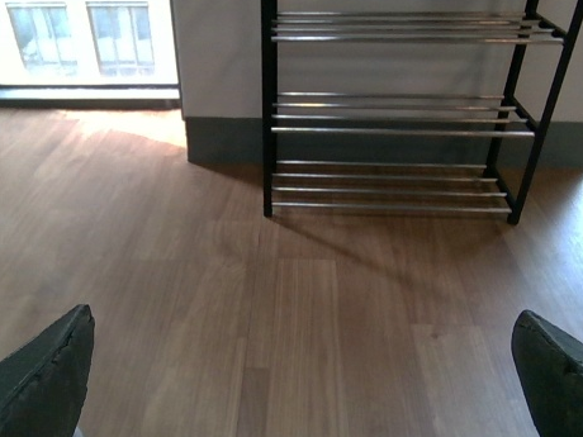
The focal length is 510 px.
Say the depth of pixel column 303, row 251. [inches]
Its depth is about 36.7 inches.
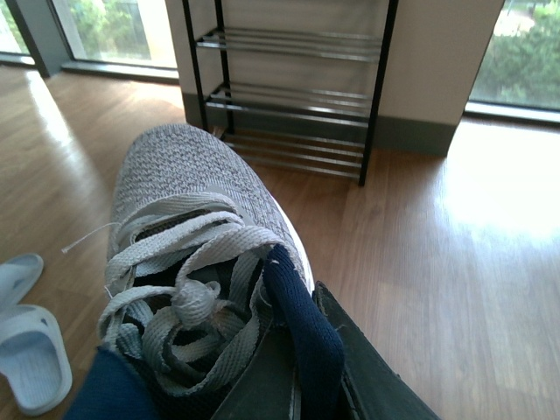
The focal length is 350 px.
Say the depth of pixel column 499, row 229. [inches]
Its depth is about 35.3 inches.
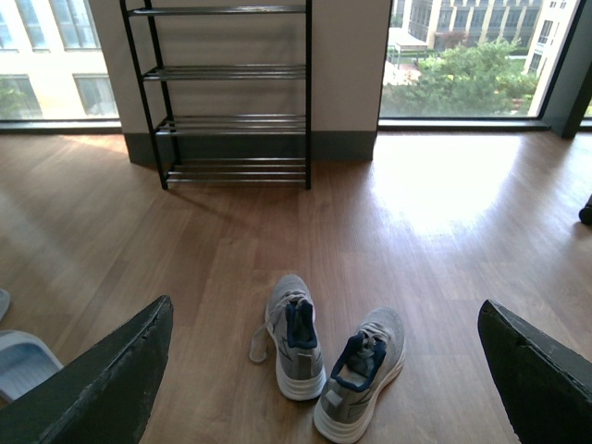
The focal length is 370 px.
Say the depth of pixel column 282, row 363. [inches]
Its depth is about 24.0 inches.
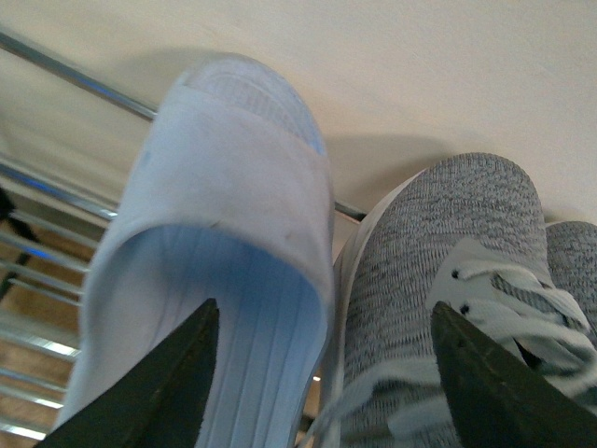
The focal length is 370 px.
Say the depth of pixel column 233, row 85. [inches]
Its depth is about 5.9 inches.
